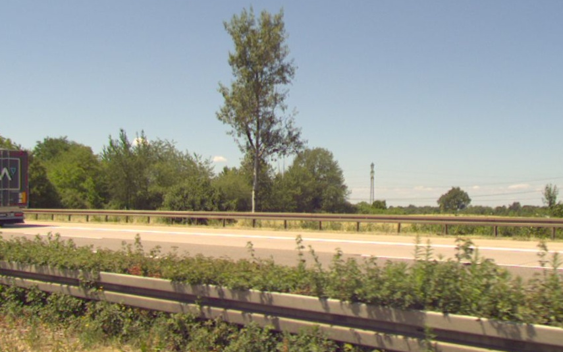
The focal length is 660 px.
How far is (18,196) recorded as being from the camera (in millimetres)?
32914

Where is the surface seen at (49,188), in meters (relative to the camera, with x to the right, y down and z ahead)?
(-11.99, 0.61, 34.25)

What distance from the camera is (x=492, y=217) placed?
26983 mm

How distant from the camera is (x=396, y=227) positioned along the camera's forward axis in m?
25.6

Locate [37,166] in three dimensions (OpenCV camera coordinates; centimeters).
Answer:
(-1248, -49, 3378)

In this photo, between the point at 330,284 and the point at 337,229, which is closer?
the point at 330,284

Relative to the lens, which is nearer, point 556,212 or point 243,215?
point 556,212

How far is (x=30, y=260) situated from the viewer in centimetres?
756

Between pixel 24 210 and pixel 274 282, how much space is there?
24722mm

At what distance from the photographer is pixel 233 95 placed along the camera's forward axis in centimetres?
3468

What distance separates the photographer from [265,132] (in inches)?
1466

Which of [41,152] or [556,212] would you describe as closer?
[556,212]

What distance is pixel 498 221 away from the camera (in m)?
22.7

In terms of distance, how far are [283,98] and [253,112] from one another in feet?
9.16

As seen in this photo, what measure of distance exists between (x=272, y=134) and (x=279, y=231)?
9154 mm

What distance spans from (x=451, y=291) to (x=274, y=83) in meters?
26.4

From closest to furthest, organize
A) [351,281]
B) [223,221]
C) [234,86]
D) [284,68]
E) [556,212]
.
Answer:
[351,281]
[556,212]
[223,221]
[284,68]
[234,86]

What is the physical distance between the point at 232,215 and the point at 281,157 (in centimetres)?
435

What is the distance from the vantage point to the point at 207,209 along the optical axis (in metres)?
36.8

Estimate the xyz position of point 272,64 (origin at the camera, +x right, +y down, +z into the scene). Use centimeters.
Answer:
(-43, -542, 3302)

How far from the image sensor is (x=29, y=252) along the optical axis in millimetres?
7930

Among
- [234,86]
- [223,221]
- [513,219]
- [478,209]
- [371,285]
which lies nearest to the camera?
[371,285]

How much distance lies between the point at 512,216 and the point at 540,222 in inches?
129
